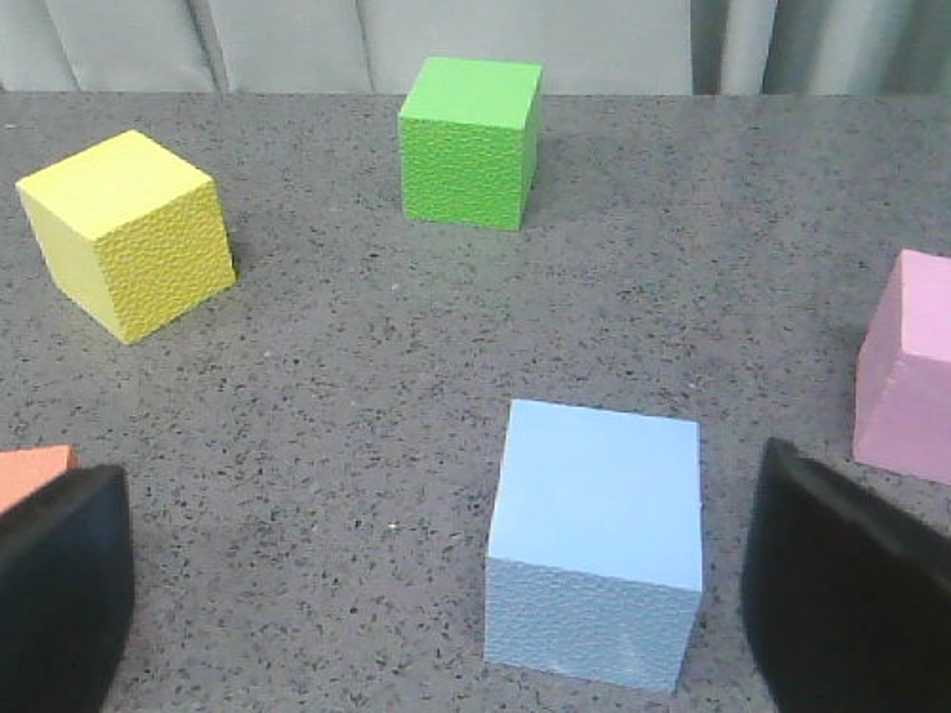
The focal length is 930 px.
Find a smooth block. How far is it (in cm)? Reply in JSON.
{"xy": [596, 575], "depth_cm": 25.9}
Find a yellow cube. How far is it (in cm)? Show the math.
Position in the image: (126, 219)
Edge pixels: (95, 147), (174, 318)
Span in the image = √((174 − 95)² + (318 − 147)²) = 188 px
True span ≈ 8.5 cm
Depth = focal length × true span / span in the image = 930 × 8.5 / 188 = 42.0 cm
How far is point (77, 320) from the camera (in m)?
0.431
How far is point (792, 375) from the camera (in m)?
0.394
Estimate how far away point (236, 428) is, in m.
0.379
